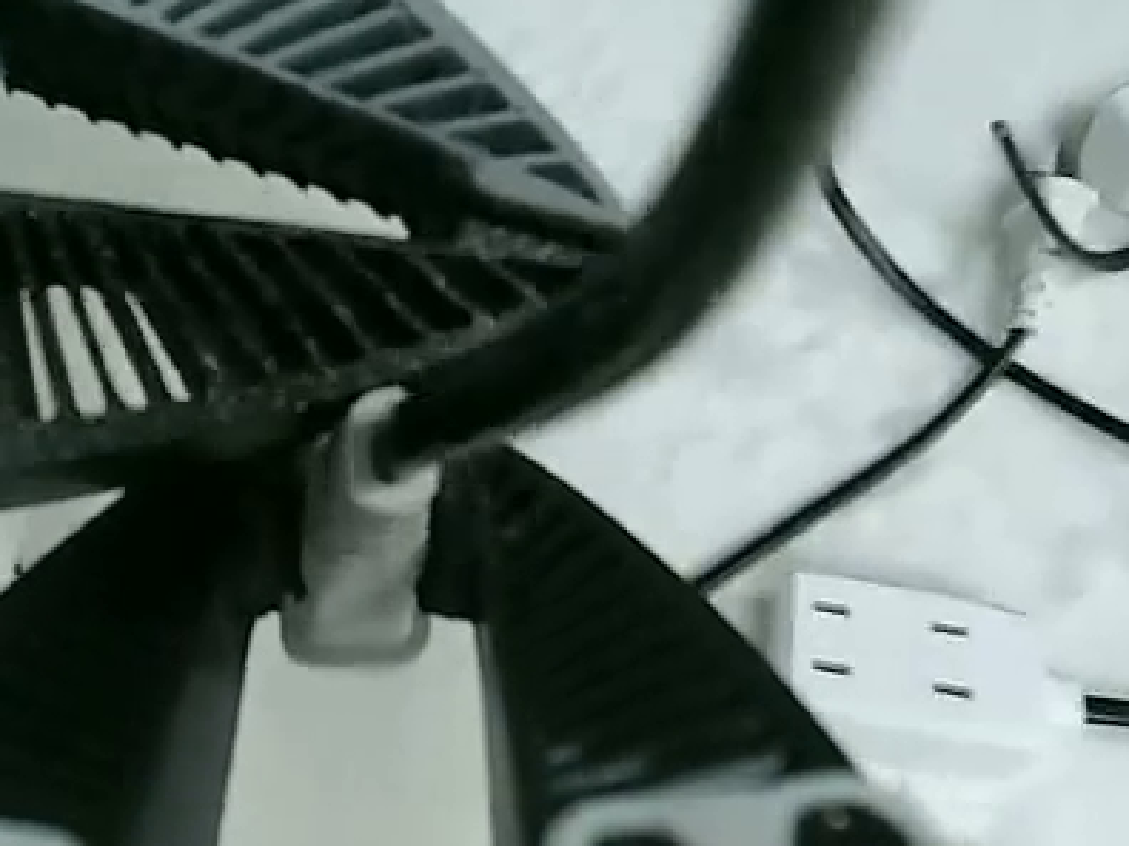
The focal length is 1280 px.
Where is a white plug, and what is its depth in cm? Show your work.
Location: (352, 514)
Opposite edges: (302, 522), (430, 533)
Apparent span = √((430 - 302)² + (533 - 522)²) = 128 px
Physical span ≈ 1.2 cm
Depth = focal length × physical span / apparent span = 1280 × 1.2 / 128 = 12.0 cm
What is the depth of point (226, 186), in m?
0.362
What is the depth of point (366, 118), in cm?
10.8
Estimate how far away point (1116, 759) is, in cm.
25.1
